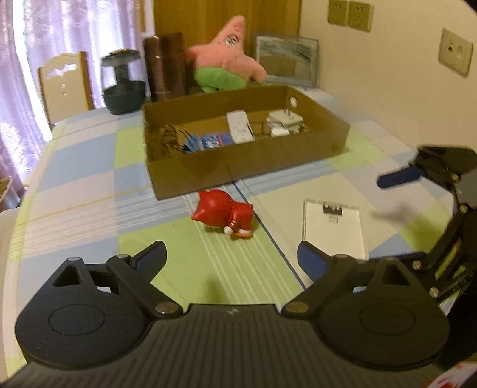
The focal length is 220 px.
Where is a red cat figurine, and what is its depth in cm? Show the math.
Pixel: (217, 210)
Endpoints: (199, 201), (251, 223)
Size in the image = √((251 − 199)² + (223 − 201)²) = 56 px
Actual size ≈ 6.3 cm
Depth = focal length × actual size ÷ size in the image = 220 × 6.3 ÷ 56 = 24.8 cm
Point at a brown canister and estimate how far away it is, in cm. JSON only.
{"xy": [164, 53], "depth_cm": 45.6}
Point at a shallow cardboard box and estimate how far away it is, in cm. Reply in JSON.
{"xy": [199, 113], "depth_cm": 45.3}
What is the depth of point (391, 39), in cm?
35.3
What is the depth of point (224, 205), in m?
0.248
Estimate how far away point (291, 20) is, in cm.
59.8
